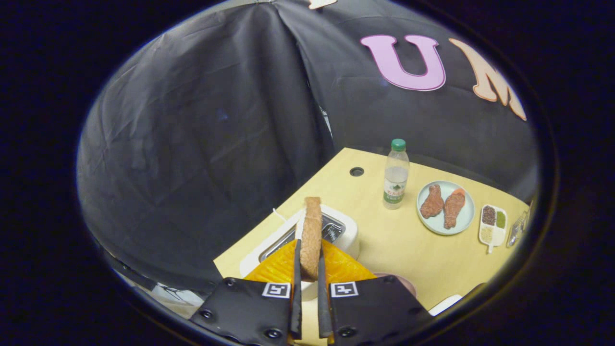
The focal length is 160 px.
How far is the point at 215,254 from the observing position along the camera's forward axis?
23.99 inches

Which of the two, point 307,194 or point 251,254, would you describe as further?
point 307,194

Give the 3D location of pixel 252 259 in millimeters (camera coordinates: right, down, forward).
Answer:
(-100, 155, 218)

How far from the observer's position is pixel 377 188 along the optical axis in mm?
489

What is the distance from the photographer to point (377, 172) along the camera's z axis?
1.797ft

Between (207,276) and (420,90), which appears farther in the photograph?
(207,276)

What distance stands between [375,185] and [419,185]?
160mm

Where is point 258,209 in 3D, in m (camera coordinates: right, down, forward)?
(-0.252, 0.167, 0.709)

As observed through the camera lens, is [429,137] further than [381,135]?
No

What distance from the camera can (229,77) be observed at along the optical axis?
0.432 metres

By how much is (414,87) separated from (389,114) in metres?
0.184

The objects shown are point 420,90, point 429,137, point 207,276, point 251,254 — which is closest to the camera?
point 251,254

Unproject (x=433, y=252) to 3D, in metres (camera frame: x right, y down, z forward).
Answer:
(0.302, 0.208, 0.257)

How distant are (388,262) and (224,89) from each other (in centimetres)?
83.1

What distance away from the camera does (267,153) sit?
657 mm

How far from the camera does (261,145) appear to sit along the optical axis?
63.0 cm

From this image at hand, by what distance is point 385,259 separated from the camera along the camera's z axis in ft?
0.985

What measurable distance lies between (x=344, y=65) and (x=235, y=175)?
0.704 m

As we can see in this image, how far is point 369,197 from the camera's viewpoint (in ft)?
1.551

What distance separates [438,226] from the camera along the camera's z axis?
0.299m

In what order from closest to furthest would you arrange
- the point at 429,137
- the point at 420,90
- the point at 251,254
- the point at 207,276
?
the point at 251,254, the point at 420,90, the point at 429,137, the point at 207,276

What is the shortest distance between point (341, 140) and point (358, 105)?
0.241 metres

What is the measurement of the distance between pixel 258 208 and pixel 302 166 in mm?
328
